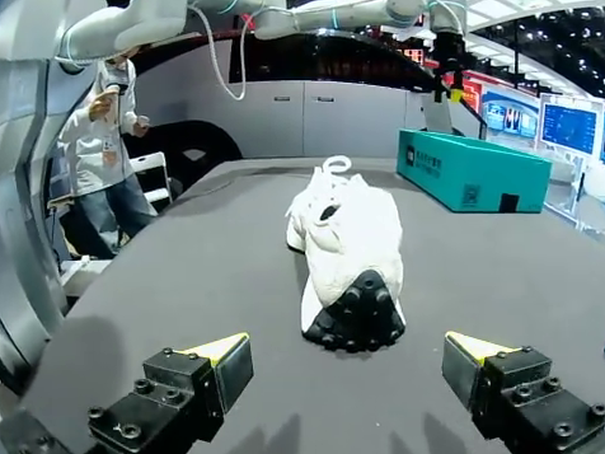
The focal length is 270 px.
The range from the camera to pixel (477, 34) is 388 centimeters.
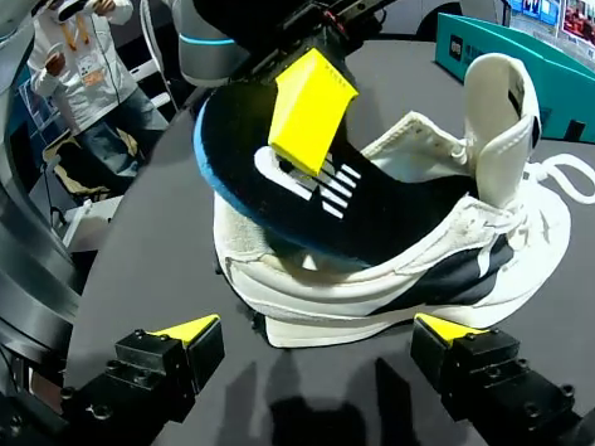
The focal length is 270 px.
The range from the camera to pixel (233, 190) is 7 centimeters.
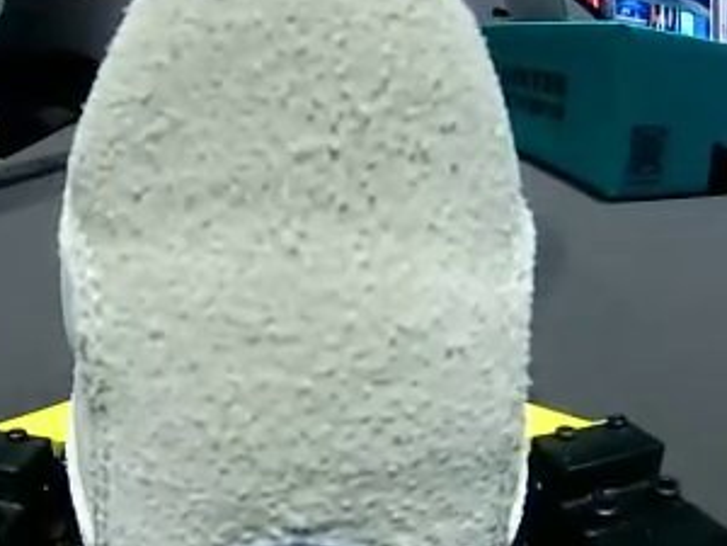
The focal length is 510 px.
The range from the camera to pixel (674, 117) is 36 centimeters.
